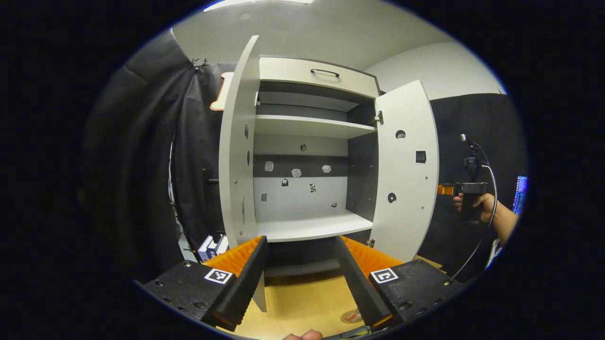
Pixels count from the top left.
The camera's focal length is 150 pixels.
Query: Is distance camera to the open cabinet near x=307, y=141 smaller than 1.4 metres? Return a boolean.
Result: True
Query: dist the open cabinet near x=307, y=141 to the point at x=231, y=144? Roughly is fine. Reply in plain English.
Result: The Euclidean distance from the open cabinet near x=307, y=141 to the point at x=231, y=144 measures 0.58 metres.
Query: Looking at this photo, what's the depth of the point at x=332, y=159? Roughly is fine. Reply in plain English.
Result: The scene depth at the point at x=332, y=159 is 0.76 metres.
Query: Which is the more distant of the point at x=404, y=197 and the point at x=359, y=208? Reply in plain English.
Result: Out of the point at x=404, y=197 and the point at x=359, y=208, the one further from the camera is the point at x=359, y=208.
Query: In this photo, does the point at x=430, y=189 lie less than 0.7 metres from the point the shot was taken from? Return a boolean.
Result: True
